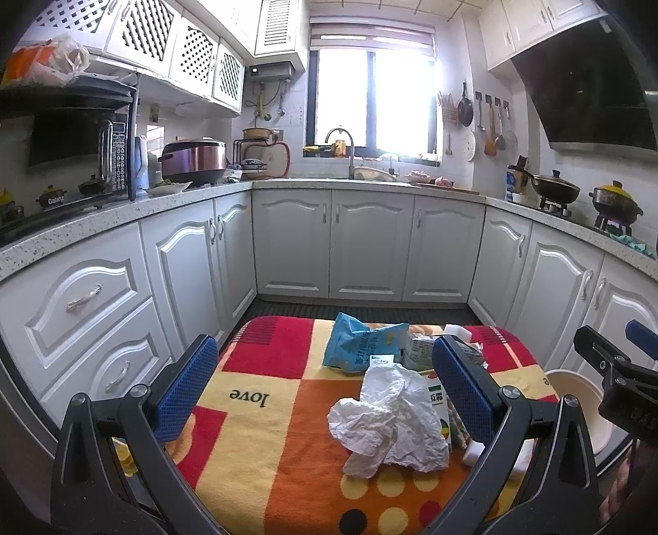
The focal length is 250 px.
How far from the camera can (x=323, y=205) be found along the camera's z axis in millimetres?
1323

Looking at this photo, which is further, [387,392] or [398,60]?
[398,60]

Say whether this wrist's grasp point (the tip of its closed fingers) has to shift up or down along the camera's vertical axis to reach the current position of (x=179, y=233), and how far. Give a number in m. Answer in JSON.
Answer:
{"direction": "up", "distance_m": 0.149}

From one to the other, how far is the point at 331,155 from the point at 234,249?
105.3 cm

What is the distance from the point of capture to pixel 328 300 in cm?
152.7

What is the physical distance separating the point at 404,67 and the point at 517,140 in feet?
3.61

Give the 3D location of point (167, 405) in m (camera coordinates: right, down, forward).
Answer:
(-0.051, 0.044, 0.062)

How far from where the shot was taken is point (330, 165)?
1.74 meters

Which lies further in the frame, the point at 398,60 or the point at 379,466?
the point at 398,60

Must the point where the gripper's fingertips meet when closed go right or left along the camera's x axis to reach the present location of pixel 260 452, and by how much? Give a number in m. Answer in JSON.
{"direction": "left", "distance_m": 0.075}

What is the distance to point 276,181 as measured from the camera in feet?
4.20

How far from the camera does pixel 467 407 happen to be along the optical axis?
7.2cm

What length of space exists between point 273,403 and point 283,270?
1216 mm

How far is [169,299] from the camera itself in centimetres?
66.7

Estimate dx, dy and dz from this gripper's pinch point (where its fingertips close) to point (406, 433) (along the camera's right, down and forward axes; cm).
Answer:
(8.2, 13.3, 7.9)

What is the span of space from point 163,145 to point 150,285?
3.043 ft

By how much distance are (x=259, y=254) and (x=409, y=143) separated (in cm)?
145.3

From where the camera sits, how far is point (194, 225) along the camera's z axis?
0.79 metres

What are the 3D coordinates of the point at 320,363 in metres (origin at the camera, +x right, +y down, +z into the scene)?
(-0.010, 0.148, 0.380)

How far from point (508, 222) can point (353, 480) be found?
1.28 metres

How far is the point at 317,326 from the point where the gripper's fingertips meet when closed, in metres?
0.35

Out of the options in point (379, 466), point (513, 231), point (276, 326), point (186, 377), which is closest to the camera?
point (186, 377)

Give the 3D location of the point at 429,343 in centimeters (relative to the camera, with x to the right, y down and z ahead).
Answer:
(13.2, 9.4, 29.5)

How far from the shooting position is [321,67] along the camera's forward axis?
1.63 meters

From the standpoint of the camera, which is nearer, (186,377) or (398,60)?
(186,377)

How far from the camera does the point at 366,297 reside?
1.50 metres

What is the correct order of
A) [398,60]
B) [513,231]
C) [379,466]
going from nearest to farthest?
[379,466] < [513,231] < [398,60]
